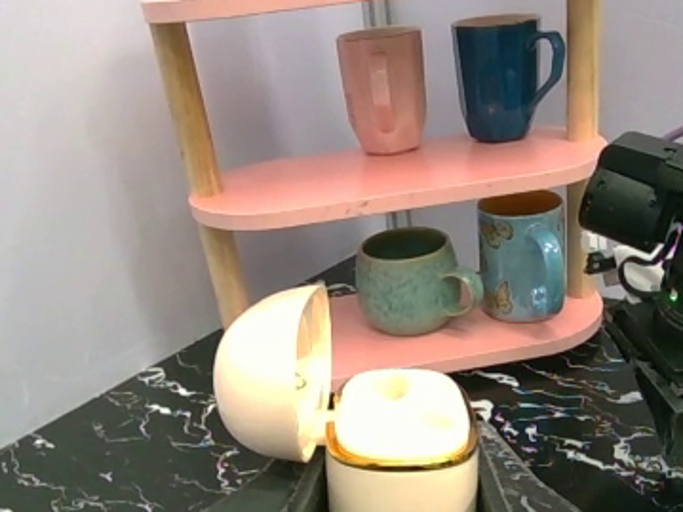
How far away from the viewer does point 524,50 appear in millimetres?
696

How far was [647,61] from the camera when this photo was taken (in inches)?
30.16

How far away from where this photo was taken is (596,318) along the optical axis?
28.55 inches

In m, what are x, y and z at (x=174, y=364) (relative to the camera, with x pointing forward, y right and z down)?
(0.819, -0.181, 0.119)

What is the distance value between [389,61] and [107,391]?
43.8 cm

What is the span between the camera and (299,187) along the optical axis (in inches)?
27.16

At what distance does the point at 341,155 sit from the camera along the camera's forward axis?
2.560 feet

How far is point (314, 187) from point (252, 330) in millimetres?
582

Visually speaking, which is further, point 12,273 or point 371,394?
point 12,273

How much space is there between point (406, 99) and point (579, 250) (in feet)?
0.755

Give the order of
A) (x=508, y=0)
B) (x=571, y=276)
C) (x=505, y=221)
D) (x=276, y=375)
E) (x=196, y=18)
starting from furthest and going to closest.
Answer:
(x=508, y=0)
(x=571, y=276)
(x=505, y=221)
(x=196, y=18)
(x=276, y=375)

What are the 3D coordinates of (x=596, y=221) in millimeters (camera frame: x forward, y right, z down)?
(489, 171, -23)

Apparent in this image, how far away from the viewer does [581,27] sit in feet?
2.203

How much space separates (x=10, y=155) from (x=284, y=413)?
0.660 m

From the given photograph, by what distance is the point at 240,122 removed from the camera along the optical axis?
0.871 m

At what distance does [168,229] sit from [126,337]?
12.4 cm

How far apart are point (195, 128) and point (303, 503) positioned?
61.3cm

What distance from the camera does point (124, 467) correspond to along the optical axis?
654 mm

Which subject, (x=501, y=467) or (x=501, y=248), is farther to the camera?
(x=501, y=248)

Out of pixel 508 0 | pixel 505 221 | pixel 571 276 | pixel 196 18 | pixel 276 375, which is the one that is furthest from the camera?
pixel 508 0

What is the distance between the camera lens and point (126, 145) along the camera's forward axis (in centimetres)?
76.9

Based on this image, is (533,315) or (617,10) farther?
(617,10)

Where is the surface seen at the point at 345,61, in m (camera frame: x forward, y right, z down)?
(0.722, 0.005, -0.180)
